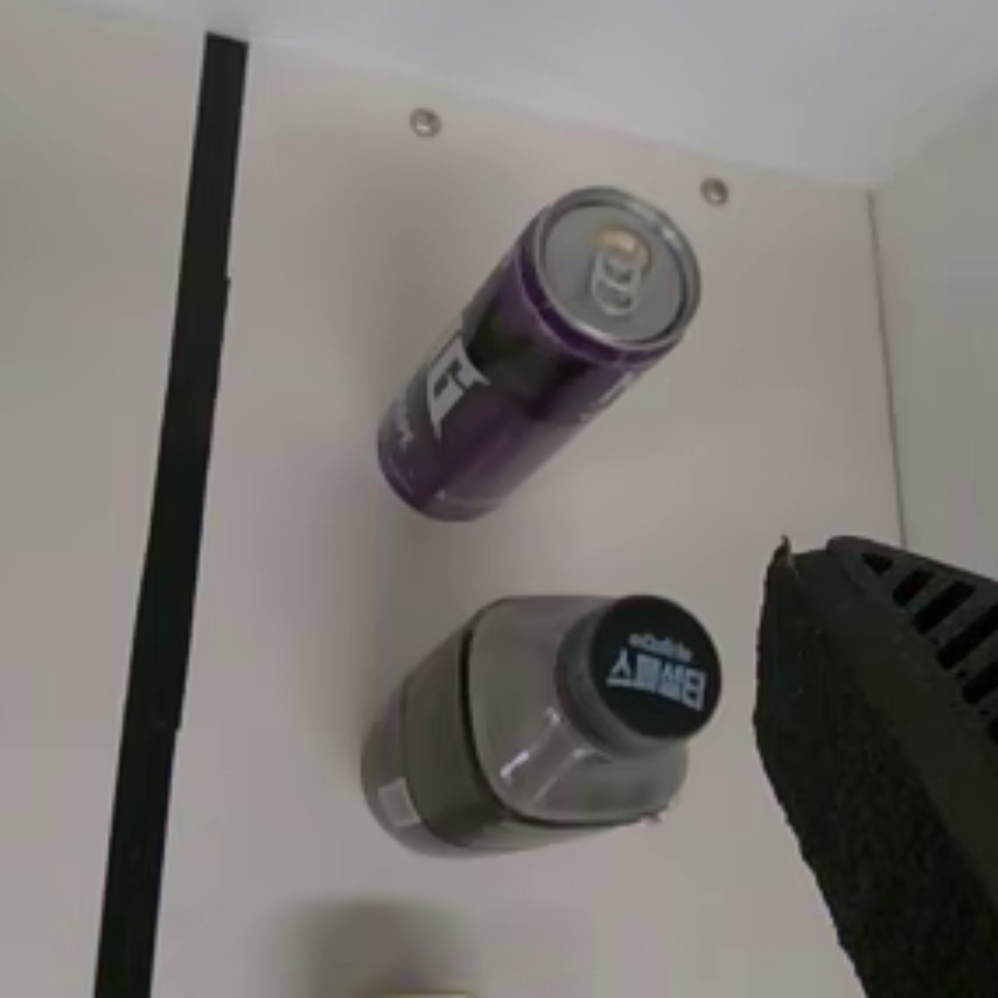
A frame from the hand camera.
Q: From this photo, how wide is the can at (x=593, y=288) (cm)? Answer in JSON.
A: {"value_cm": 5.3}
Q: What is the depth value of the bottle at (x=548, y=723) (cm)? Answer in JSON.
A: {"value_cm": 36.5}
